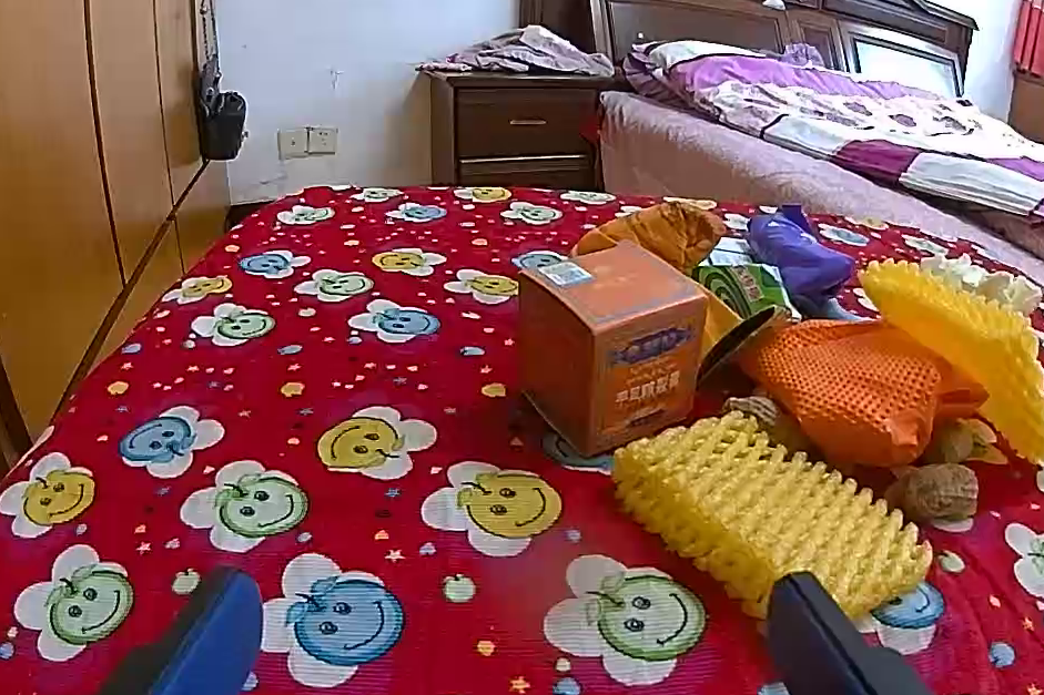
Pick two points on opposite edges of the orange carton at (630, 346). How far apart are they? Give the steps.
Real size ≈ 6.0 cm
Endpoints: (516, 348), (700, 346)
Apparent size = √((700 − 516)² + (348 − 346)²) = 184 px
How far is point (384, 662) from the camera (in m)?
0.15
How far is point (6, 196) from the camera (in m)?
0.47
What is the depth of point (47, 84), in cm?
54.0
